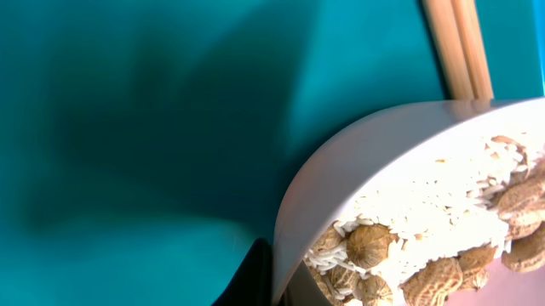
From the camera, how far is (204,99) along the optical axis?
86mm

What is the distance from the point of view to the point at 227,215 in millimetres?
104

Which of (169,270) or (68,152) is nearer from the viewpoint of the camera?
(68,152)

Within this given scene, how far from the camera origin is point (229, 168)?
3.79 inches

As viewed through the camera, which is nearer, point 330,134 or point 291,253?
point 291,253

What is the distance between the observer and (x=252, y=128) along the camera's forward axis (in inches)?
3.63

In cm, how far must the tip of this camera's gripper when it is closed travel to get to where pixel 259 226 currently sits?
1.4

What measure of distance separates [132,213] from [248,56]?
2.60 inches

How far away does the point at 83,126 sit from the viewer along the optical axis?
3.20 inches

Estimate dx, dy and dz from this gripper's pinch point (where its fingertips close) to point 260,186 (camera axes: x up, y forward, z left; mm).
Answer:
(22, 6, 4)

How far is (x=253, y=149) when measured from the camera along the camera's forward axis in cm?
9.5

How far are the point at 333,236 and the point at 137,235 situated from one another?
69 mm

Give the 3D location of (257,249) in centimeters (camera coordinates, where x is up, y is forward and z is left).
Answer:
(-2.8, 8.2, 0.5)

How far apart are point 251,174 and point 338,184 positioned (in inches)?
1.39

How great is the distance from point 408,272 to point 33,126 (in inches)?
5.18

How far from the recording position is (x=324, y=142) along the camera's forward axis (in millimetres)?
99

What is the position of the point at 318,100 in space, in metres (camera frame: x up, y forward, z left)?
(0.018, 0.093, -0.015)

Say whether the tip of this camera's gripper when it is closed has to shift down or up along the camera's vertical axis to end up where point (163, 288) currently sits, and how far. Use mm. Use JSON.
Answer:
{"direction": "down", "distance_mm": 21}

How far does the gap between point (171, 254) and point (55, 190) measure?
44mm

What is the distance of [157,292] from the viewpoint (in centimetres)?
11.1

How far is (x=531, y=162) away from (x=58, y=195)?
0.516 feet

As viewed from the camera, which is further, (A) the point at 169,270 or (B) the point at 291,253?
(A) the point at 169,270

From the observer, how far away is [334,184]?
75 mm

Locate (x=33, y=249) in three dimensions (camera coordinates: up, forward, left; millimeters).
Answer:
(-33, 93, 82)

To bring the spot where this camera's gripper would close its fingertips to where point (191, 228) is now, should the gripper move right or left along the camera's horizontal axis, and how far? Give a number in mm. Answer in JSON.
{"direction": "left", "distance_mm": 30}
